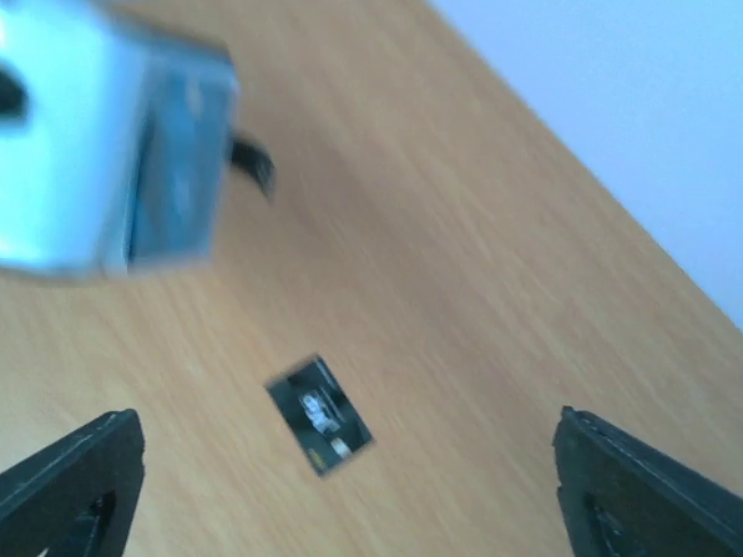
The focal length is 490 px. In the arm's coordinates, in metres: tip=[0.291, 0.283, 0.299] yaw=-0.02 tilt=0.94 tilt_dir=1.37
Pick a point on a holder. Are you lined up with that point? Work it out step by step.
Holder: at (87, 156)
Going straight down, the gripper lands at: (251, 488)
Offset right in the image: about -0.082 m
Offset up in the image: about 0.098 m
Image right, in the arm's axes = (cos(yaw), sin(yaw)) = (cos(-0.02), sin(-0.02)) = (1.000, -0.020)
Image up, in the arm's axes = (-sin(yaw), cos(yaw)) = (0.020, 1.000)
Move = offset right * image right + offset up * image up = -0.082 * (1.000, -0.020) + 0.098 * (0.020, 1.000) = (-0.080, 0.100) m
Target = tip + move = (0.291, 0.283) + (-0.080, 0.100) = (0.211, 0.383) m
Length of the move = sqrt((-0.080)^2 + 0.100^2) = 0.128 m
Lined up (within 0.02 m)? 0.128 >= 0.02, so no
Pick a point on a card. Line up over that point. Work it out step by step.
Card: at (319, 413)
Going straight down, the gripper lands at: (251, 488)
Offset right in the image: about 0.049 m
Offset up in the image: about 0.056 m
Image right, in the arm's axes = (cos(yaw), sin(yaw)) = (cos(-0.02), sin(-0.02)) = (1.000, -0.020)
Image up, in the arm's axes = (-sin(yaw), cos(yaw)) = (0.020, 1.000)
Move = offset right * image right + offset up * image up = 0.049 * (1.000, -0.020) + 0.056 * (0.020, 1.000) = (0.050, 0.055) m
Target = tip + move = (0.291, 0.283) + (0.050, 0.055) = (0.341, 0.338) m
Length of the move = sqrt(0.050^2 + 0.055^2) = 0.074 m
Lined up before the move (within 0.02 m)? 0.074 >= 0.02, so no
